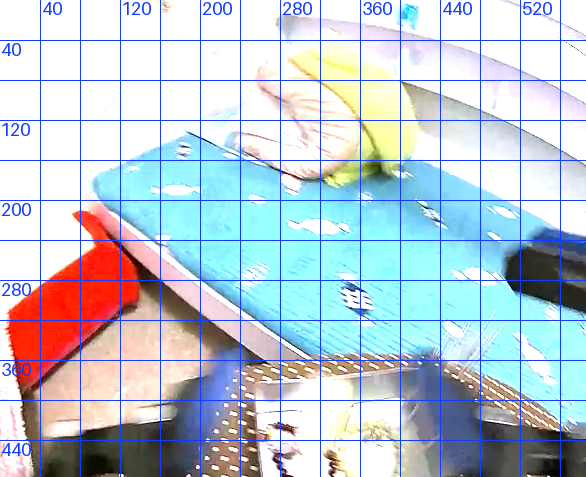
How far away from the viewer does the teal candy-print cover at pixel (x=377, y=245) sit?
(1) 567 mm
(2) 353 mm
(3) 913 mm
3
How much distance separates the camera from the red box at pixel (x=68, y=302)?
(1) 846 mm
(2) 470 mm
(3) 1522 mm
1
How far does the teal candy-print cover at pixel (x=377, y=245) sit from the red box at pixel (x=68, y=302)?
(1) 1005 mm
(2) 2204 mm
1
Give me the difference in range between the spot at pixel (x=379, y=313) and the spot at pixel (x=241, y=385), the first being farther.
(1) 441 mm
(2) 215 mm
1
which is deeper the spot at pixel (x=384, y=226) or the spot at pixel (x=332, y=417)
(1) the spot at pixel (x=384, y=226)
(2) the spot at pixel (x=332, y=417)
1
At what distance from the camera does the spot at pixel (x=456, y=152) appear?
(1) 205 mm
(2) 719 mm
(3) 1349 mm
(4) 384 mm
3
